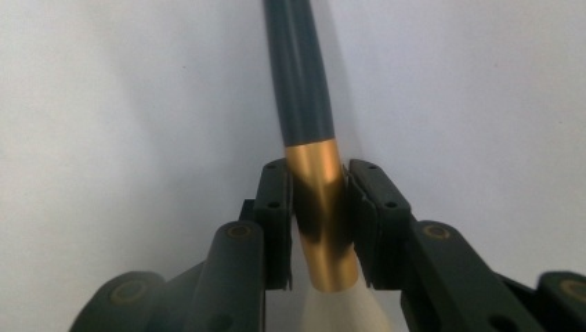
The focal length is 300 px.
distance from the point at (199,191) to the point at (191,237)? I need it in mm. 18 mm
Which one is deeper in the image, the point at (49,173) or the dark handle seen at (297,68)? The point at (49,173) sits farther back.
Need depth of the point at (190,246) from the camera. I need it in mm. The point at (190,246) sits about 114 mm away.
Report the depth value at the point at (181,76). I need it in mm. 103 mm, roughly.
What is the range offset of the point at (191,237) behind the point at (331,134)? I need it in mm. Roughly 28 mm farther from the camera.
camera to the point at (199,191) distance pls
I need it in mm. It's roughly 110 mm from the lens.
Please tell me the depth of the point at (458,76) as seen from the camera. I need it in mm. Looks like 101 mm.
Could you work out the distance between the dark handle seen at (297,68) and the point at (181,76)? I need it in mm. Just about 46 mm.
